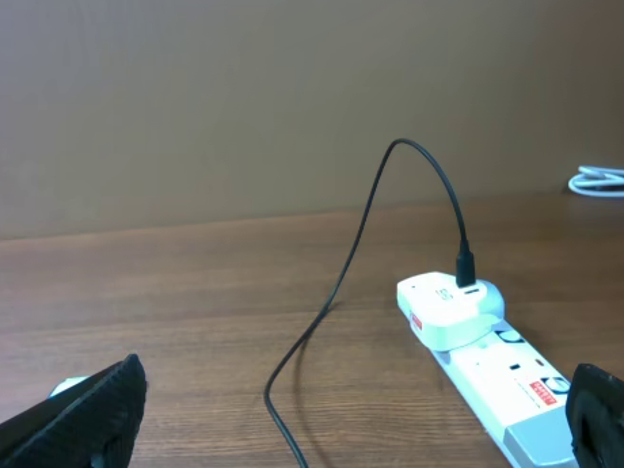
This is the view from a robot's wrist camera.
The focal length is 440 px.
the red switch at (547,385) distance along gripper axis: 0.147 metres
the red switch at (547,385) left-right relation to gripper: Right
fingers-to-red switch at (547,385) vertical offset, gripper frame: 0.146 metres down
